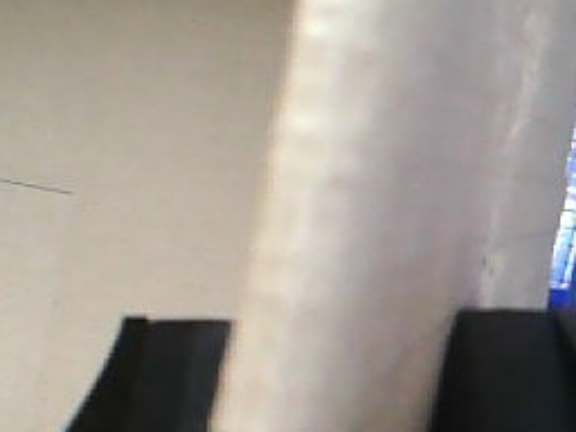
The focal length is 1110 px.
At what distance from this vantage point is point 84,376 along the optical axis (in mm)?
345

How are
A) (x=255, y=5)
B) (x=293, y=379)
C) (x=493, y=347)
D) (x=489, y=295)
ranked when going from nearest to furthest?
(x=293, y=379), (x=493, y=347), (x=489, y=295), (x=255, y=5)

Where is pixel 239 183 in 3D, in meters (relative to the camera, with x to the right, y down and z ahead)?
(-0.015, -0.010, 0.336)

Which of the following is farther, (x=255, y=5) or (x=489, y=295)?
(x=255, y=5)

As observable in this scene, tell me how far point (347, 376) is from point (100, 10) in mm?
294

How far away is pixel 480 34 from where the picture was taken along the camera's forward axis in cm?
10.0

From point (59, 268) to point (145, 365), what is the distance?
254 millimetres

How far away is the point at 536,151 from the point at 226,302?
182 mm

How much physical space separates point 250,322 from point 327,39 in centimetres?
1.9

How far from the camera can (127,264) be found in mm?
345

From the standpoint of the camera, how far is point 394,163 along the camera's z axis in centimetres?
7.8

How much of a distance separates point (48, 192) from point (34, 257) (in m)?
0.02

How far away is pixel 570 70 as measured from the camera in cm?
19.4

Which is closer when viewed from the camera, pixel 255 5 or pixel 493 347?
pixel 493 347

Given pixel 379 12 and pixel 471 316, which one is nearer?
pixel 379 12

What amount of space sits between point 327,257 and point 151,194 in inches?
10.86

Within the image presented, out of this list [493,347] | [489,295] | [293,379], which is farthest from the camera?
[489,295]

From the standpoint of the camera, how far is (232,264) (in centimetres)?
33.3

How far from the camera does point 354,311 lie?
7.5cm

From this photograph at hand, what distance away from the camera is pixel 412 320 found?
3.51 inches

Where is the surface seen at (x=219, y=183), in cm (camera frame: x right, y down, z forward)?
(-2.1, -1.0, 33.8)

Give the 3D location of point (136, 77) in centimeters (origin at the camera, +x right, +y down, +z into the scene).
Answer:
(-4.8, -4.4, 34.8)

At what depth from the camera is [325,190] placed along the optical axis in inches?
2.87
